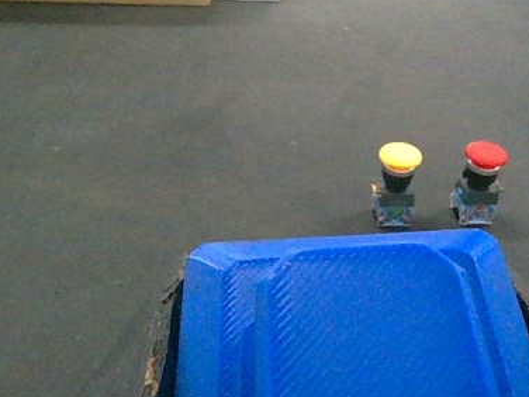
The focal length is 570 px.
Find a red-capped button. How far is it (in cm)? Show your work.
Pixel: (486, 155)
Edge pixels: (473, 142), (498, 168)
Size in pixels = sqrt((498 - 473)**2 + (168 - 142)**2) = 36 px
Real size ~ 3.4 cm
Distance = focal length * real size / size in pixels = 570 * 3.4 / 36 = 53.8 cm
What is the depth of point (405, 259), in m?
0.078
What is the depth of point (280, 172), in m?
0.639
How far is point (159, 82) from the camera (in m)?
0.843
